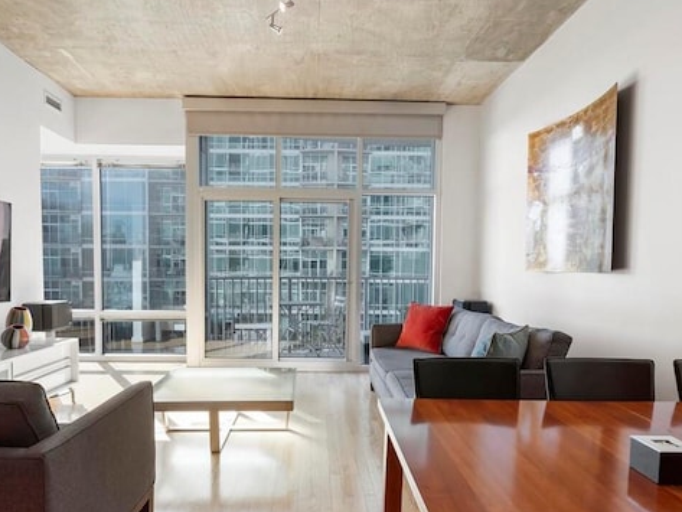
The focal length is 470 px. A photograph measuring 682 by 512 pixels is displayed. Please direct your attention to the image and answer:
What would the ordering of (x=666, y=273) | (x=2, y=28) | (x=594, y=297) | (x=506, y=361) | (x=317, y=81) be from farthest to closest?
1. (x=317, y=81)
2. (x=2, y=28)
3. (x=594, y=297)
4. (x=666, y=273)
5. (x=506, y=361)

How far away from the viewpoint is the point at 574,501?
0.92 meters

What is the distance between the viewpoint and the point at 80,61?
4175mm

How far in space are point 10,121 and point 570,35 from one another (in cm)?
454

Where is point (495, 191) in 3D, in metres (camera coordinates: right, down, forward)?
(1.55, -0.64, 4.81)

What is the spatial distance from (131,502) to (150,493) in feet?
0.89

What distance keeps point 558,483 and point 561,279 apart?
2710 mm

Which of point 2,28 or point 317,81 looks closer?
point 2,28

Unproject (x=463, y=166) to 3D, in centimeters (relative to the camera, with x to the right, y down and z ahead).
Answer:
(135, -98, 530)

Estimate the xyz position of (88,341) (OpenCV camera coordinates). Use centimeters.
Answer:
(-305, 103, 547)

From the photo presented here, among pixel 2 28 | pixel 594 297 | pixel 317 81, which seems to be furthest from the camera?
pixel 317 81

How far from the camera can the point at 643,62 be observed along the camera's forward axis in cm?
267

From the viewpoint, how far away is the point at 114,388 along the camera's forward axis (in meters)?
4.25

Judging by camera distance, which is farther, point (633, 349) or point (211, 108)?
point (211, 108)

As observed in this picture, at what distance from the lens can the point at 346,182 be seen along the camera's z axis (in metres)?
5.24

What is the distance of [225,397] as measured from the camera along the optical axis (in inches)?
114

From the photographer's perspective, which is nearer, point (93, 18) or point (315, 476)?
point (315, 476)

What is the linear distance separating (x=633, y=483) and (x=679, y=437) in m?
0.38

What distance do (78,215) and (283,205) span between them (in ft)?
8.12

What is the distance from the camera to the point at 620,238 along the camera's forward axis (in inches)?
110

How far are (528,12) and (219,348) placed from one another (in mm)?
4271

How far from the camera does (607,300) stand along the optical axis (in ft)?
9.46

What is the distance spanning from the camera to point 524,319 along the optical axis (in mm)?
4041
